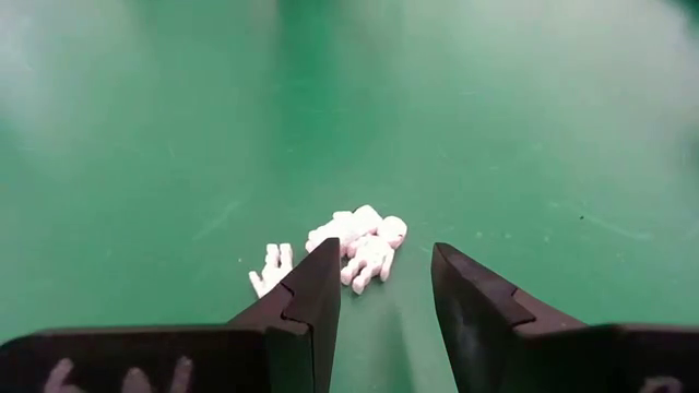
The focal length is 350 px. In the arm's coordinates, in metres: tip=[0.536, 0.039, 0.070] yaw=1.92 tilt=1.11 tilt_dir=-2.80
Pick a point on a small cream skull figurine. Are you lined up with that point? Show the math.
Small cream skull figurine: at (372, 249)
Going straight down, the gripper lands at: (377, 310)
Error right in the picture ≈ -0.002 m
Error up in the picture ≈ 0.022 m
Picture right, in the arm's axes = (cos(yaw), sin(yaw)) = (cos(1.92), sin(1.92)) = (-0.342, 0.940)
Picture up, in the arm's axes = (-sin(yaw), cos(yaw)) = (-0.940, -0.342)
Move = error right × picture right + error up × picture up = -0.002 × (-0.342, 0.940) + 0.022 × (-0.940, -0.342) = (-0.020, -0.009) m
New position = tip + move = (0.536, 0.039) + (-0.020, -0.009) = (0.516, 0.030) m
Distance to move = √((-0.020)² + (-0.009)²) = 0.022 m
Lined up (within 0.02 m)? 0.022 ≥ 0.02, so no
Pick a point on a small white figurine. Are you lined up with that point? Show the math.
Small white figurine: at (277, 268)
Going straight down, the gripper lands at: (377, 310)
Error right in the picture ≈ -0.040 m
Error up in the picture ≈ 0.013 m
Picture right, in the arm's axes = (cos(yaw), sin(yaw)) = (cos(1.92), sin(1.92)) = (-0.342, 0.940)
Picture up, in the arm's axes = (-sin(yaw), cos(yaw)) = (-0.940, -0.342)
Move = error right × picture right + error up × picture up = -0.040 × (-0.342, 0.940) + 0.013 × (-0.940, -0.342) = (0.001, -0.042) m
New position = tip + move = (0.536, 0.039) + (0.001, -0.042) = (0.537, -0.003) m
Distance to move = √(0.001² + (-0.042)²) = 0.042 m
Lined up (within 0.02 m)? 0.042 ≥ 0.02, so no
